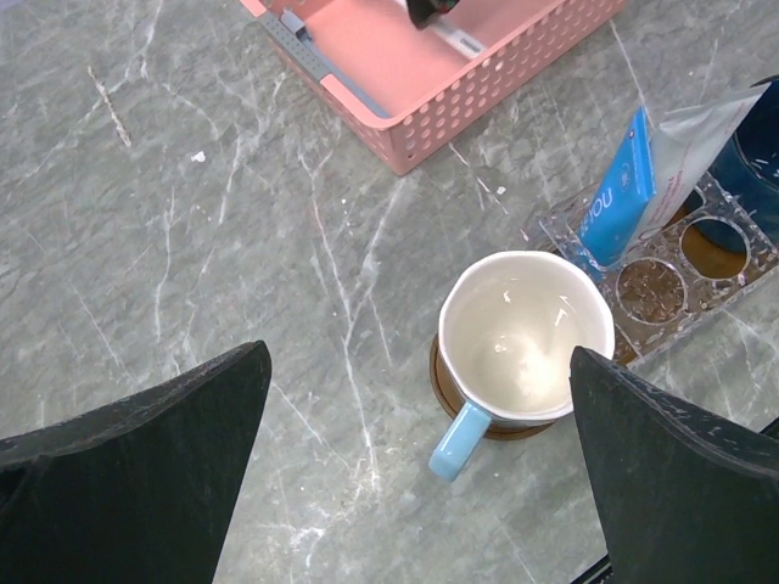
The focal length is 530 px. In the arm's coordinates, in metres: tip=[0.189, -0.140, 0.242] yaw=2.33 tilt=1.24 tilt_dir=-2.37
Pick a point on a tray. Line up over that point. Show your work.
Tray: pixel (678, 279)
Where the gripper would land: (439, 436)
Gap right in the picture: about 0.133 m
Gap up in the picture: about 0.074 m
Picture right, in the arm's axes = (cos(yaw), sin(yaw)) = (cos(2.33), sin(2.33)) = (-0.688, 0.725)
Picture up, in the arm's axes = (-sin(yaw), cos(yaw)) = (-0.725, -0.688)
Move = gap right * picture right + gap up * picture up = 0.133 * (-0.688, 0.725) + 0.074 * (-0.725, -0.688) = (-0.145, 0.046) m
New position = tip + move = (0.189, -0.140) + (-0.145, 0.046) = (0.044, -0.094) m
Distance to move = sqrt((-0.145)^2 + 0.046^2) = 0.152 m
Lined up before moving (within 0.02 m)? 0.152 >= 0.02, so no
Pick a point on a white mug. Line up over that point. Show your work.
White mug: pixel (525, 309)
Where the gripper would land: (439, 436)
Gap right in the picture: about 0.051 m
Gap up in the picture: about 0.061 m
Picture right, in the arm's axes = (cos(yaw), sin(yaw)) = (cos(2.33), sin(2.33)) = (-0.688, 0.725)
Picture up, in the arm's axes = (-sin(yaw), cos(yaw)) = (-0.725, -0.688)
Move = gap right * picture right + gap up * picture up = 0.051 * (-0.688, 0.725) + 0.061 * (-0.725, -0.688) = (-0.079, -0.005) m
New position = tip + move = (0.189, -0.140) + (-0.079, -0.005) = (0.110, -0.145) m
Distance to move = sqrt((-0.079)^2 + (-0.005)^2) = 0.079 m
Lined up before moving (within 0.02 m)? 0.079 >= 0.02, so no
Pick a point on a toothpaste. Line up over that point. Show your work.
Toothpaste: pixel (625, 194)
Where the gripper would land: (439, 436)
Gap right in the picture: about 0.092 m
Gap up in the picture: about 0.098 m
Picture right, in the arm's axes = (cos(yaw), sin(yaw)) = (cos(2.33), sin(2.33)) = (-0.688, 0.725)
Picture up, in the arm's axes = (-sin(yaw), cos(yaw)) = (-0.725, -0.688)
Move = gap right * picture right + gap up * picture up = 0.092 * (-0.688, 0.725) + 0.098 * (-0.725, -0.688) = (-0.134, -0.001) m
New position = tip + move = (0.189, -0.140) + (-0.134, -0.001) = (0.055, -0.141) m
Distance to move = sqrt((-0.134)^2 + (-0.001)^2) = 0.134 m
Lined up before moving (within 0.02 m)? 0.134 >= 0.02, so no
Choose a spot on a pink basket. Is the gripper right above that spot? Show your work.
Pink basket: pixel (396, 79)
Where the gripper would land: (439, 436)
Gap right in the picture: about -0.041 m
Gap up in the picture: about 0.302 m
Picture right, in the arm's axes = (cos(yaw), sin(yaw)) = (cos(2.33), sin(2.33)) = (-0.688, 0.725)
Picture up, in the arm's axes = (-sin(yaw), cos(yaw)) = (-0.725, -0.688)
Move = gap right * picture right + gap up * picture up = -0.041 * (-0.688, 0.725) + 0.302 * (-0.725, -0.688) = (-0.191, -0.238) m
New position = tip + move = (0.189, -0.140) + (-0.191, -0.238) = (-0.002, -0.378) m
Distance to move = sqrt((-0.191)^2 + (-0.238)^2) = 0.305 m
Lined up (within 0.02 m)? 0.305 >= 0.02, so no
